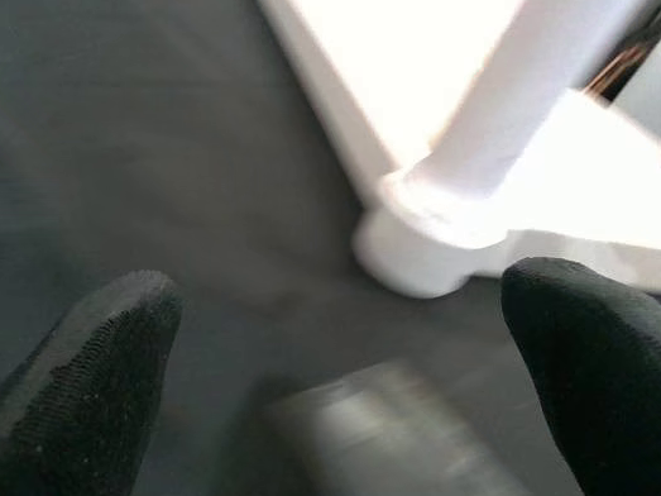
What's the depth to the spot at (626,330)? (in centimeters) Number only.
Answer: 7.1
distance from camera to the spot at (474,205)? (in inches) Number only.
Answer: 8.2
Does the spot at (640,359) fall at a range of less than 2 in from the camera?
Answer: no
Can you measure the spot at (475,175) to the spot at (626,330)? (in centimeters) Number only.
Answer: 13.4
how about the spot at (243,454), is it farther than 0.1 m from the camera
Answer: yes
